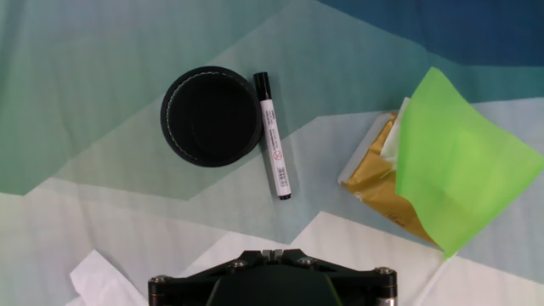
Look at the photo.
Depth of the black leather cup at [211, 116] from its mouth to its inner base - 92 mm
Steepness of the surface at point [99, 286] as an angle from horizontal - 11 deg
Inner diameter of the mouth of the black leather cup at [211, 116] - 81 mm
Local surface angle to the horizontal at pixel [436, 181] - 29 deg
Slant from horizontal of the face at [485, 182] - 11 deg
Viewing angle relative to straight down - 1 deg
